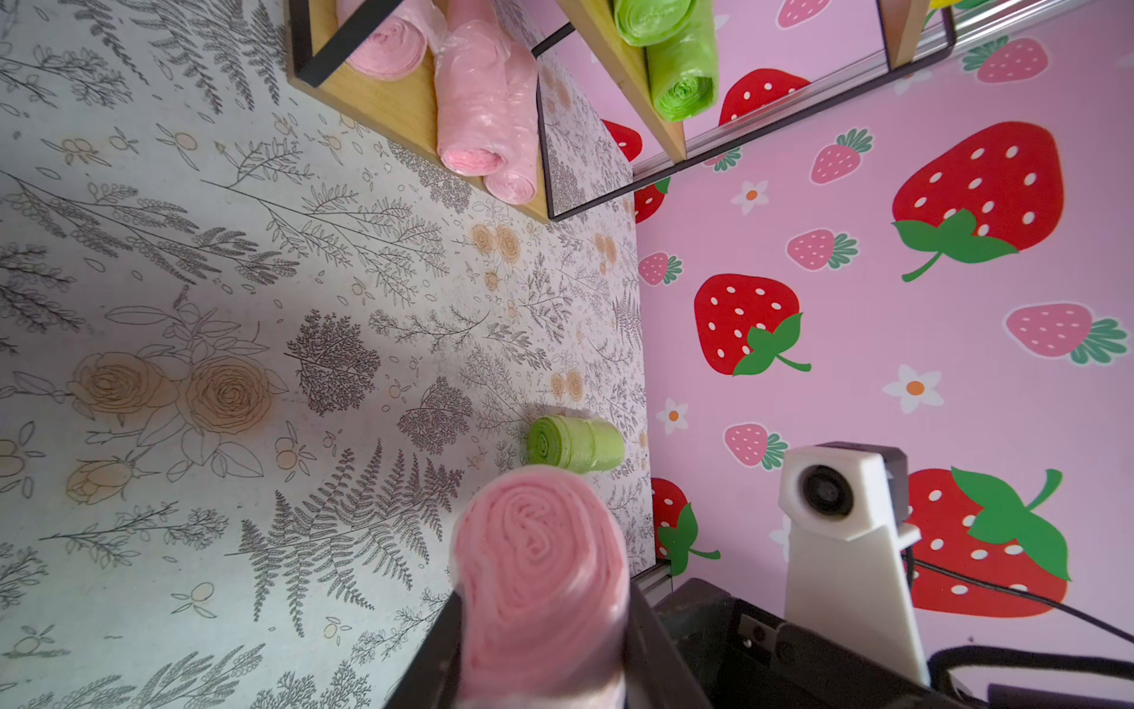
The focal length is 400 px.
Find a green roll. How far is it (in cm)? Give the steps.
Pixel: (683, 62)
Edge pixels: (647, 65), (718, 57)
Apparent size = √((718 - 647)² + (65 - 57)²) = 71 px
Actual size ≈ 5.1 cm
Depth = focal length × actual size / apparent size = 400 × 5.1 / 71 = 28.7 cm
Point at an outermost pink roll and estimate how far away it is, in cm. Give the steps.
Pixel: (537, 562)
Edge pixels: (456, 587), (628, 587)
Apparent size = 628 - 456 = 172 px
Actual size ≈ 3.5 cm
Depth = focal length × actual size / apparent size = 400 × 3.5 / 172 = 8.1 cm
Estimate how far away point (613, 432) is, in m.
0.472
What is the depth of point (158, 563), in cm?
18.0
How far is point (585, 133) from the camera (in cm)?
61.7
